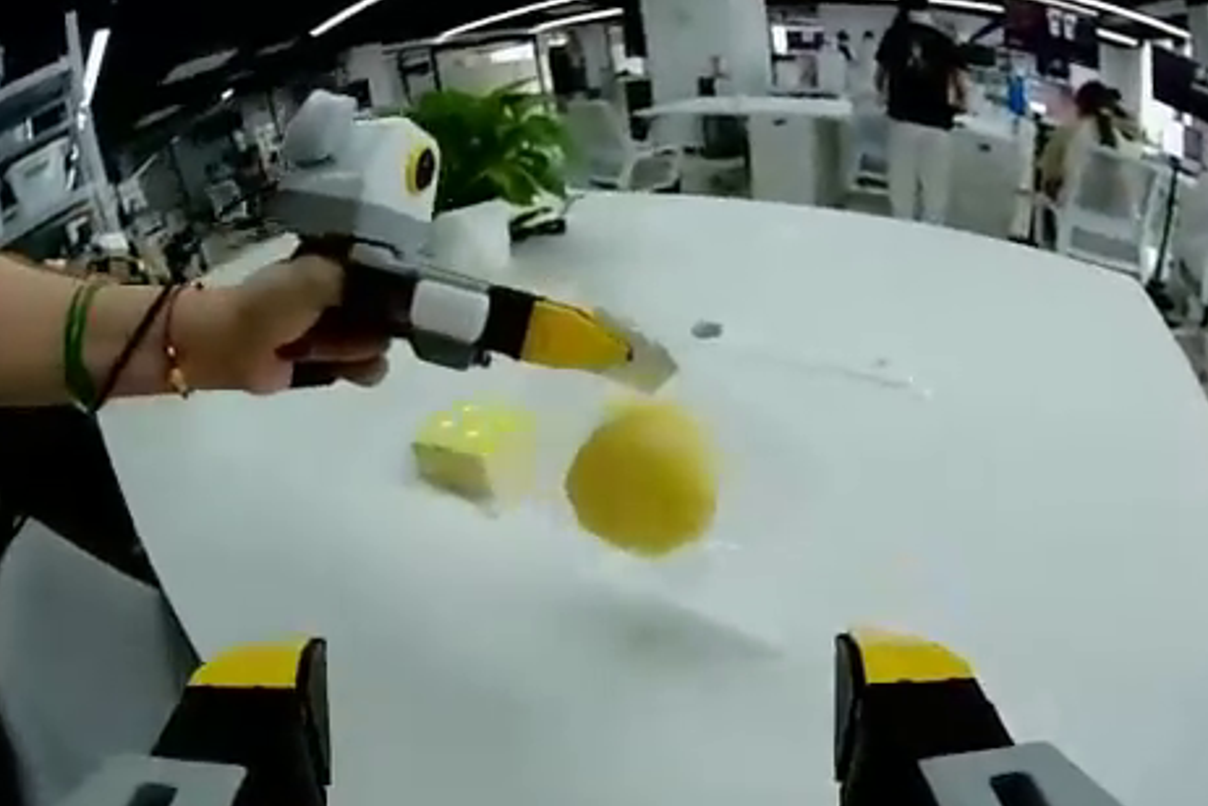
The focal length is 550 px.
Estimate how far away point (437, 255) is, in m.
0.853
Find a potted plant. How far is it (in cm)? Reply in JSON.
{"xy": [500, 137], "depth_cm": 77.4}
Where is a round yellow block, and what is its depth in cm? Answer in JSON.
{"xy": [644, 474], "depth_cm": 27.7}
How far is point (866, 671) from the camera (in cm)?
8.7
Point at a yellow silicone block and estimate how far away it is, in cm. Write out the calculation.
Position in the image: (477, 448)
Endpoints: (414, 452), (534, 452)
Size in the image = 534 − 414 = 120 px
Real size ≈ 10.7 cm
Distance = focal length × real size ÷ size in the image = 550 × 10.7 ÷ 120 = 49.0 cm
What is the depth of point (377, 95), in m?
5.189
